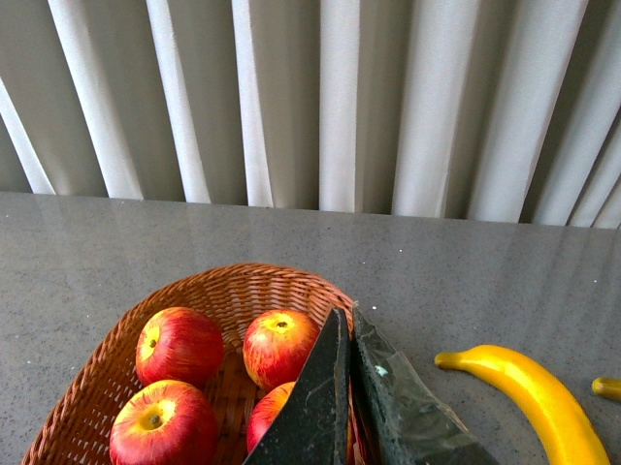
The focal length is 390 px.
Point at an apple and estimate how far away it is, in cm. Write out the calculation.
Location: (167, 425)
Edge pixels: (114, 422), (215, 422)
Apparent size = 215 − 114 = 101 px
Real size ≈ 6.7 cm
Depth = focal length × real size ÷ apparent size = 390 × 6.7 ÷ 101 = 25.9 cm
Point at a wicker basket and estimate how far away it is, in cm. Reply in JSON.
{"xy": [234, 293], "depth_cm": 41.6}
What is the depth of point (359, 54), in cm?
51.5
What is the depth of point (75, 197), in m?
0.74
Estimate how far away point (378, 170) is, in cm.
65.0
